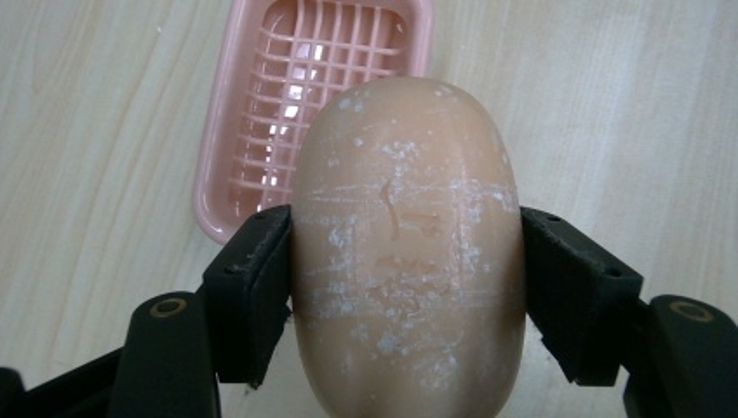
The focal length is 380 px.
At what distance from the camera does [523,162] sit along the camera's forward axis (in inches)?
6.94

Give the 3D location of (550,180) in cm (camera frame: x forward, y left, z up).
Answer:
(17.5, -8.4, 1.4)

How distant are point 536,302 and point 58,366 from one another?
0.725 feet

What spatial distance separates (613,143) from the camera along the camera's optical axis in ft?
0.57

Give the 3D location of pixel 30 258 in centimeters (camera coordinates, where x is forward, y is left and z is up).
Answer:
(18.9, 17.1, -2.5)

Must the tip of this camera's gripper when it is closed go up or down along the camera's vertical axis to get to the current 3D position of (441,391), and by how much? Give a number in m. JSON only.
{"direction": "down", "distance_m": 0.028}

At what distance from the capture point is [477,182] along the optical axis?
80mm

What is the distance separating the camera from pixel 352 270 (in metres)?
0.08

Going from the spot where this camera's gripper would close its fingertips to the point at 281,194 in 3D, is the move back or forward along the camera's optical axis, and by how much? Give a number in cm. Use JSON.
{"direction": "forward", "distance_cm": 5.4}

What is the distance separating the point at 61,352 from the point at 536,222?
8.78 inches

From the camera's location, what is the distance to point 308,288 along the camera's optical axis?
82 mm

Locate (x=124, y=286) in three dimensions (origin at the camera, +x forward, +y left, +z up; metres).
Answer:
(0.184, 0.120, -0.038)

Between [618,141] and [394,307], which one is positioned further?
[618,141]

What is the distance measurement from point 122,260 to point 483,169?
0.18 meters

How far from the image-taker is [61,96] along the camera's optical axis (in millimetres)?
194

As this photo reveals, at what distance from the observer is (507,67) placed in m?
0.18

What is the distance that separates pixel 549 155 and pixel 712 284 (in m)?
0.09

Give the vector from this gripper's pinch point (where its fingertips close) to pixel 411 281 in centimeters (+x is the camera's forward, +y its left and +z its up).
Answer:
(-3.8, 0.1, -0.7)

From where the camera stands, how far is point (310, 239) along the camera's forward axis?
82mm

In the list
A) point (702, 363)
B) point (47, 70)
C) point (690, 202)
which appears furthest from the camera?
point (47, 70)

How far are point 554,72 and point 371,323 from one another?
16.2 centimetres

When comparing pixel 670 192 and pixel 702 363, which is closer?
pixel 702 363

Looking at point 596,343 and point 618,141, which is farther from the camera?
point 618,141

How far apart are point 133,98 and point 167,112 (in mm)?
21

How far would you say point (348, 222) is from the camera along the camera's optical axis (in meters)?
0.08

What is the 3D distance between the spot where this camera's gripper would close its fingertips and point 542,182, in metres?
0.10

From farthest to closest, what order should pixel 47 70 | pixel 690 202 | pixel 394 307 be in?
pixel 47 70 > pixel 690 202 > pixel 394 307
